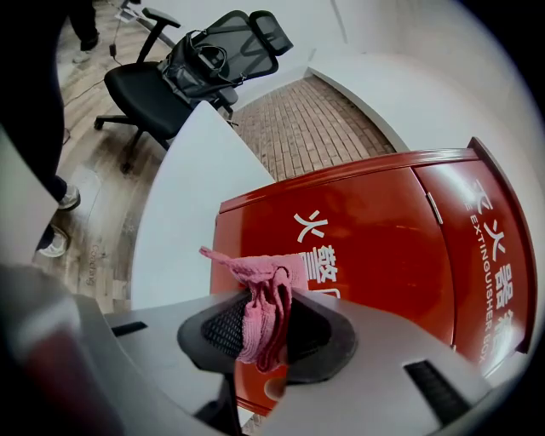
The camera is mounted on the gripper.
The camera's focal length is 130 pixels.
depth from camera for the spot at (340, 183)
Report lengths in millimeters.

Depth: 139 mm.

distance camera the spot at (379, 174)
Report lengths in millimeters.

The camera is 119 mm from the spot at (379, 174).

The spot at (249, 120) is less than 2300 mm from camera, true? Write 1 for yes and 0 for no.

1

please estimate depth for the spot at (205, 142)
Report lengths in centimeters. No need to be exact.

Somewhere near 24 cm.

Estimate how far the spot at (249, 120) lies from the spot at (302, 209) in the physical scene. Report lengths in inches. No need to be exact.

They're about 70 in apart.

